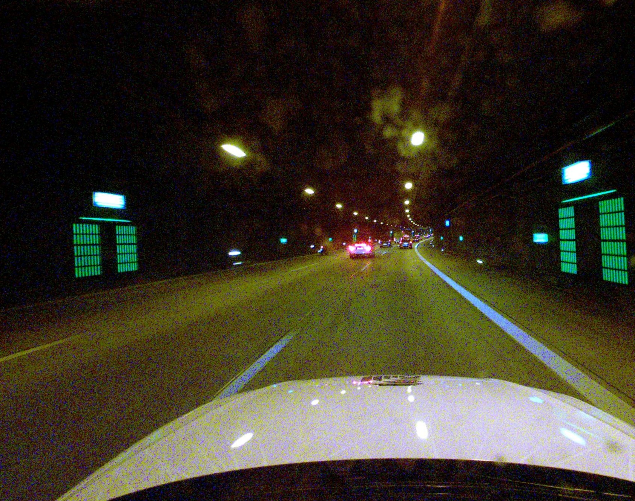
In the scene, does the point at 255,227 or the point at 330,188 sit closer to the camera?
the point at 330,188

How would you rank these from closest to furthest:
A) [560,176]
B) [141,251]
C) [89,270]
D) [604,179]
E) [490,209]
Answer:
[604,179]
[560,176]
[89,270]
[141,251]
[490,209]

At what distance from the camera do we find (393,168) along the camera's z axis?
1808cm

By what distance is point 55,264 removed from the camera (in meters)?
13.0

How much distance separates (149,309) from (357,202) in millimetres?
27101

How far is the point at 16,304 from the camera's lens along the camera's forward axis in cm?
1056

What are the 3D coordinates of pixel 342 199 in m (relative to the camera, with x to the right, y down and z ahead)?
(2.39, -4.38, 31.93)

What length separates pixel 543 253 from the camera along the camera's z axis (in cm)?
1253

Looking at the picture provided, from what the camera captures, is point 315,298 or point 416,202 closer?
point 315,298

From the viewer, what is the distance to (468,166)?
17883 millimetres

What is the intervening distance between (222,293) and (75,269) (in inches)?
226

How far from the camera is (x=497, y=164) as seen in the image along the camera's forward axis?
55.8 ft

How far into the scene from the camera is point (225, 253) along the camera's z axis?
2387 cm

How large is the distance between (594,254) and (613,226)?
2.57 metres

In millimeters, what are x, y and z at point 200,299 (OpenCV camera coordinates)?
(-2904, 1229, 10237)

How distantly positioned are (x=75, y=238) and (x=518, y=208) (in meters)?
16.5

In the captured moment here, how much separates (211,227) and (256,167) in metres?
6.08

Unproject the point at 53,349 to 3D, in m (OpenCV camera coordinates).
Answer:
(-3.64, 1.36, 6.05)

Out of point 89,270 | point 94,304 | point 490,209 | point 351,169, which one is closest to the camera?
point 94,304

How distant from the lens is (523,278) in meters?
12.1

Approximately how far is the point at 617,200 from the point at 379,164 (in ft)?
35.5

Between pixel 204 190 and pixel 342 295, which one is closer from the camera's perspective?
pixel 342 295

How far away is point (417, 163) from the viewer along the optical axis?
1709 centimetres
